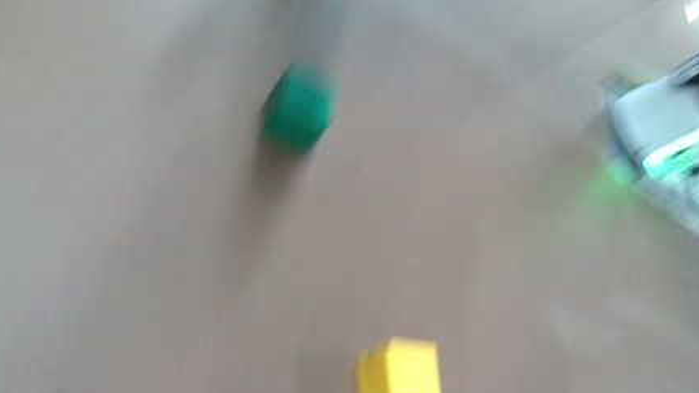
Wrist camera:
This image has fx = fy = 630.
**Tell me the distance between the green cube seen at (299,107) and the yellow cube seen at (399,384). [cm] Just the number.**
26.6

